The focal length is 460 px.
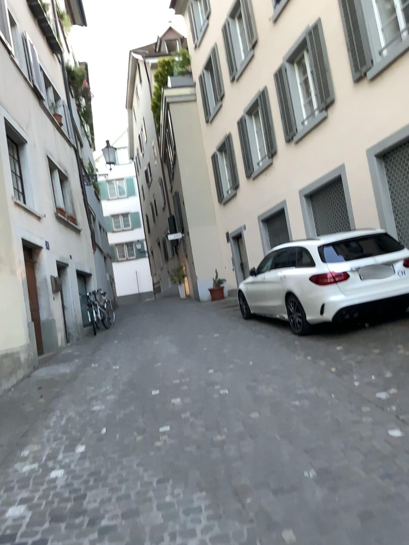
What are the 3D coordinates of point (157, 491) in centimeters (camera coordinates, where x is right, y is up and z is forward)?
(-26, -130, 262)

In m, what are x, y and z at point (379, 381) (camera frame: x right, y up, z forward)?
(1.55, -1.01, 4.02)

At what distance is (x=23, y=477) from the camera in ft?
10.0

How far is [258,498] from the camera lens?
2418 millimetres

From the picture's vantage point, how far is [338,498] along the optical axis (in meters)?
2.31

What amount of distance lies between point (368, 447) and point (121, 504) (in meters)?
1.52

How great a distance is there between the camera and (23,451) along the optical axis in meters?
3.52

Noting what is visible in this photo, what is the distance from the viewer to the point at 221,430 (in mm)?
3438

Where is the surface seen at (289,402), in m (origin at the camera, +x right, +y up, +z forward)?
(0.73, -1.15, 3.85)

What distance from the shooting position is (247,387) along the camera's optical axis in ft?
14.4

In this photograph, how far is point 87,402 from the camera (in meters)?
4.64

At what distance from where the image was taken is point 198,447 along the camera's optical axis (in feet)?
10.4

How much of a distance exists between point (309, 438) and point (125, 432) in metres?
1.46

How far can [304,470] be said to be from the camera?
2.65m
